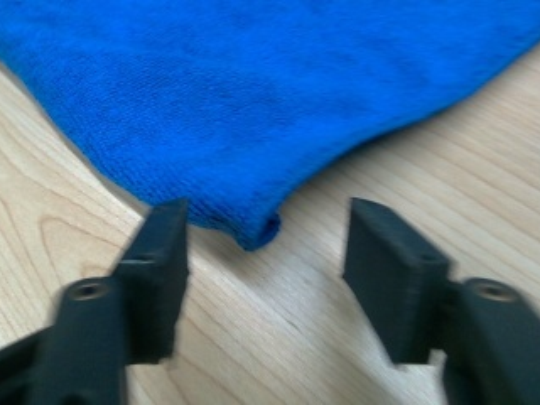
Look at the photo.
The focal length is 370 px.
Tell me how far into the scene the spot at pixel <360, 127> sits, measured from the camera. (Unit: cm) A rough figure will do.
approx. 14 cm
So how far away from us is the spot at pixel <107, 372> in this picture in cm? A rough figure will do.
approx. 5 cm
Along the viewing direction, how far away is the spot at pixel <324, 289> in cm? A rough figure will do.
approx. 12 cm
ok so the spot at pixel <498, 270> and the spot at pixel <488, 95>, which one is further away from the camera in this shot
the spot at pixel <488, 95>
